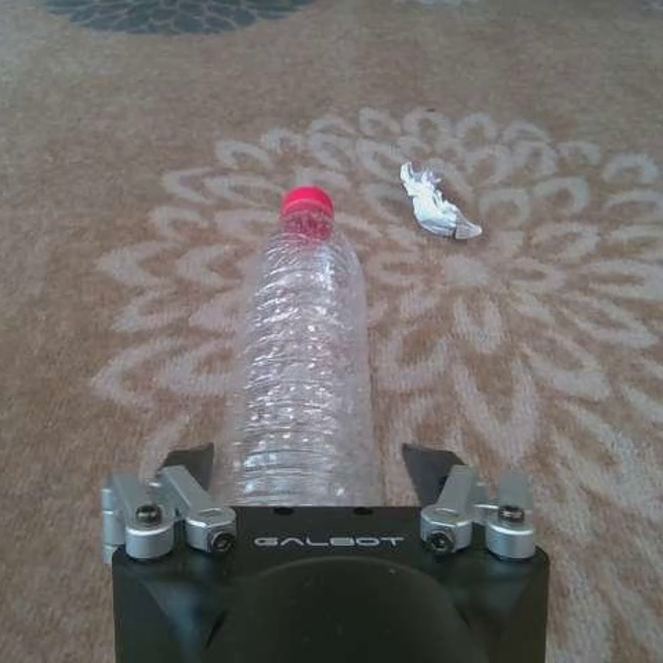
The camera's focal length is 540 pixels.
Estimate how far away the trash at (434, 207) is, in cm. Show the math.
True size ≈ 6.7 cm
Edges: (401, 168), (462, 240)
Size in the image = √((462 − 401)² + (240 − 168)²) = 94 px
Depth = focal length × true size ÷ size in the image = 540 × 6.7 ÷ 94 = 38.5 cm
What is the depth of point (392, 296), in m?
0.320
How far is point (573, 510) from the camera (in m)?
0.234
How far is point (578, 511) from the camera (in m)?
0.234
